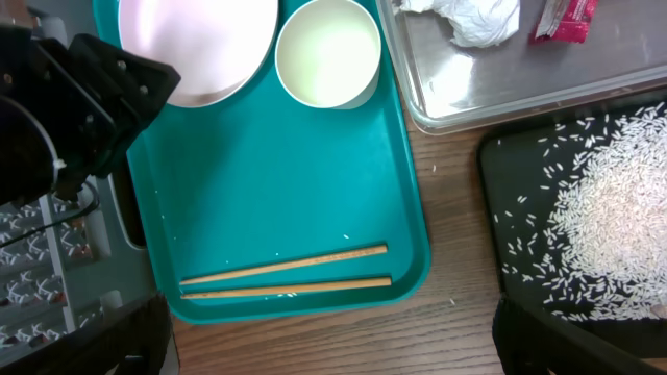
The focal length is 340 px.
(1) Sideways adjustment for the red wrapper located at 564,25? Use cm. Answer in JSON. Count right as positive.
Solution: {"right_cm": 15.8}
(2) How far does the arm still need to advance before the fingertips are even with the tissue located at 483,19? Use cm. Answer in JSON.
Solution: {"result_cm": 20.7}
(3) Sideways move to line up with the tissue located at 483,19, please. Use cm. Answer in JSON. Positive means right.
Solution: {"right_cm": 11.2}
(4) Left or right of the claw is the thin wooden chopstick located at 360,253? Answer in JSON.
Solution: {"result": "right"}
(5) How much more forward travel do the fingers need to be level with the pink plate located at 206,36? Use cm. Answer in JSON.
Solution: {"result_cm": 31.1}
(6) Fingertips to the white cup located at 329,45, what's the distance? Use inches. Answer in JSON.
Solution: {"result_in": 7.9}
